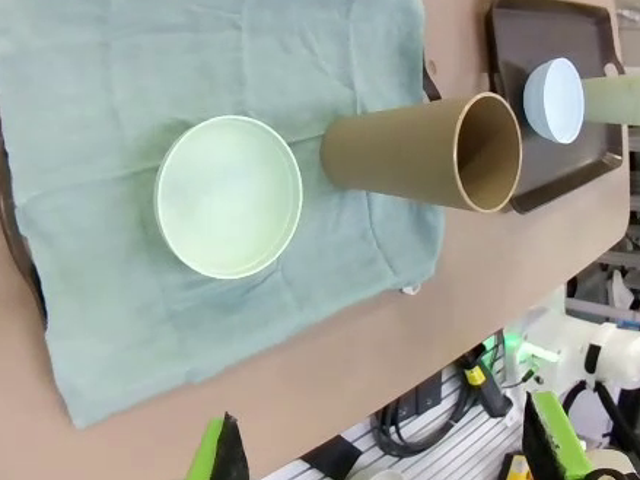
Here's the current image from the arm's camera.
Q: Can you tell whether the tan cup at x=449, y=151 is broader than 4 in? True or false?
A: false
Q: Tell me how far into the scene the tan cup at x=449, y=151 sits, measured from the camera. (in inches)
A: Looks like 13 in.
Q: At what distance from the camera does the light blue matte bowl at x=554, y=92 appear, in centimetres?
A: Its depth is about 66 cm.
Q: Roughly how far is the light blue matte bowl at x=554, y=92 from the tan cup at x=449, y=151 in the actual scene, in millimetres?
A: They're about 402 mm apart.
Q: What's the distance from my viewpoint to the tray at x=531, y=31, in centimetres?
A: About 68 cm.
